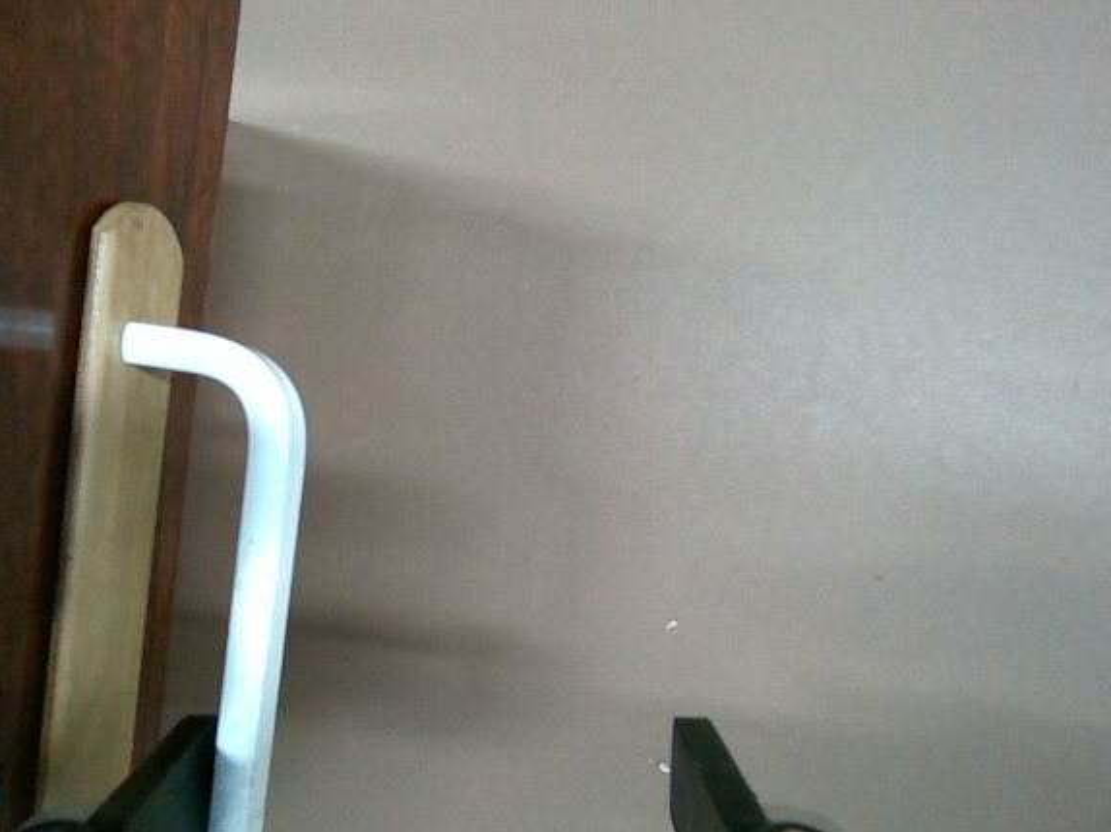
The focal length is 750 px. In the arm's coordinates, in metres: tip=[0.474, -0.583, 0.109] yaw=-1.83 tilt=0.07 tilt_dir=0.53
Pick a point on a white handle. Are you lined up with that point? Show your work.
White handle: pixel (270, 401)
Going straight down, the gripper lands at: (488, 625)
Offset right in the image: about -0.027 m
Offset up in the image: about 0.077 m
Image right, in the arm's axes = (cos(yaw), sin(yaw)) = (cos(-1.83), sin(-1.83)) = (-0.256, -0.967)
Image up, in the arm's axes = (-sin(yaw), cos(yaw)) = (0.967, -0.256)
Move = offset right * image right + offset up * image up = -0.027 * (-0.256, -0.967) + 0.077 * (0.967, -0.256) = (0.081, 0.006) m
Target = tip + move = (0.474, -0.583) + (0.081, 0.006) = (0.555, -0.577) m
Distance to move = sqrt(0.081^2 + 0.006^2) = 0.081 m
Lined up (within 0.02 m)? 0.081 >= 0.02, so no
